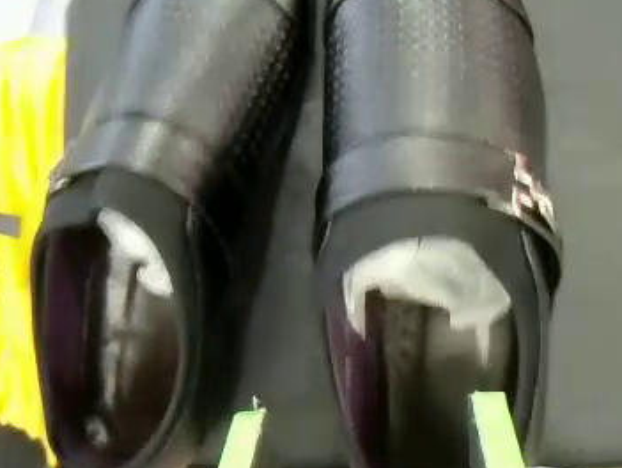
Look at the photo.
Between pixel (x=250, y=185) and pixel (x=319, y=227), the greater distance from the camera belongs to pixel (x=250, y=185).
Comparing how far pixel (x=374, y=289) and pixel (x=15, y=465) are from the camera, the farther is pixel (x=15, y=465).
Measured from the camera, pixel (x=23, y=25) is 1635 mm away.
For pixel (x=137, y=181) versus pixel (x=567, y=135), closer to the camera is pixel (x=137, y=181).
